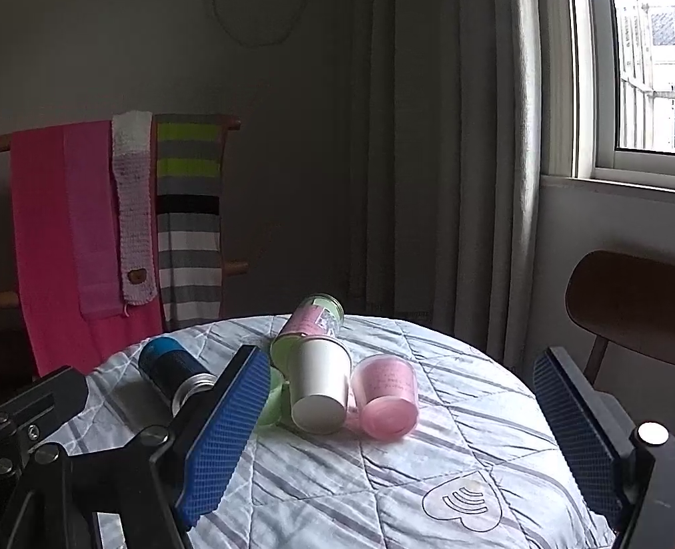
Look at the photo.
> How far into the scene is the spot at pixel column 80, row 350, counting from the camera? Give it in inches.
Its depth is about 41.4 inches.
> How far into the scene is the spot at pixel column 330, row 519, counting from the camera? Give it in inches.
Its depth is about 10.6 inches.
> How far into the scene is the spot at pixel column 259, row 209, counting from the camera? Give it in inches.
Its depth is about 60.9 inches.
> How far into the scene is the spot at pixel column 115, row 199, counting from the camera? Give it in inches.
Its depth is about 41.7 inches.
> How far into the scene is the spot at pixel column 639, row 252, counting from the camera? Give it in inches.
Its depth is about 26.9 inches.
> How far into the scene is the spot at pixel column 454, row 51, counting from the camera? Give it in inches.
Its depth is about 35.8 inches.
